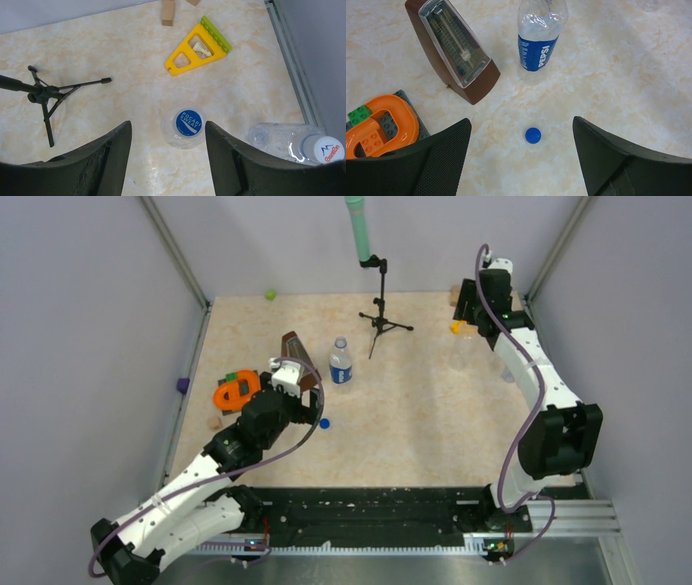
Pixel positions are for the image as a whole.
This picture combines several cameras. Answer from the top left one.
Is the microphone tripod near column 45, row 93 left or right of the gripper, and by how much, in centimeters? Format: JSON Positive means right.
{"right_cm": -23.2}
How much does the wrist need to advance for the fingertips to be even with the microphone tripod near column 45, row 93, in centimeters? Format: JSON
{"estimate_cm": 13.6}
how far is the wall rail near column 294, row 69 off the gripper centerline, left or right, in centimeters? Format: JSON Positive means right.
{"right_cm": 27.9}
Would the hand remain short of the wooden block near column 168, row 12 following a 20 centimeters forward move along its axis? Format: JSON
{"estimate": true}
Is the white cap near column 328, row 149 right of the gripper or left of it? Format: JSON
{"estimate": "right"}
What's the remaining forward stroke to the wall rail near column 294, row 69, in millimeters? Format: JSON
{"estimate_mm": 226}
